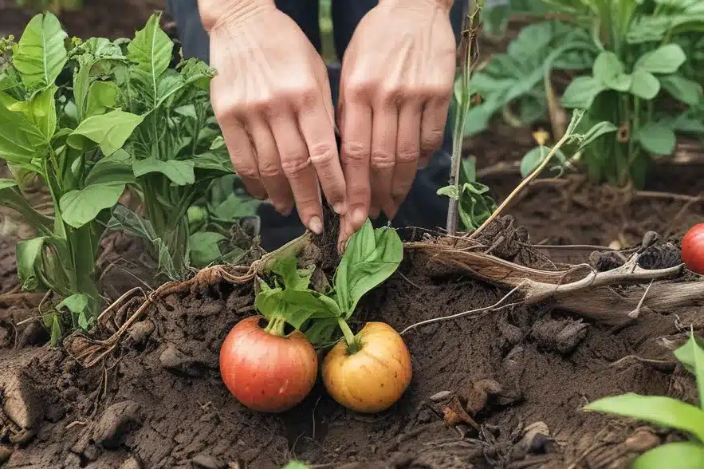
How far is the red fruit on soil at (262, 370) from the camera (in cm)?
58.2
